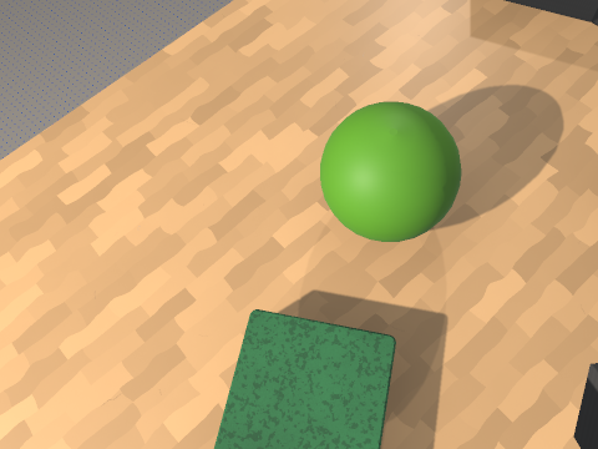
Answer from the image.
Which way to the ball at pixel [390, 171] from the tool tip, left or right?
(a) left
(b) right
b
How far does the camera sit from the ball at pixel [390, 171]?
(a) 0.249 metres
(b) 0.121 metres
(c) 0.510 metres
a
In the approach direction, what's the distance between the fingertips and point [445, 382]?
(a) 0.081 metres
(b) 0.154 metres
(c) 0.292 metres
b
Is the sponge at pixel [307, 386] less than 0.09 metres from where the fingers end?
(a) No
(b) Yes
a
Is point [369, 316] sitting left or right of the fingertips?
(a) left
(b) right
b
Do we move right or left to line up with point [445, 382]?
(a) left
(b) right
b
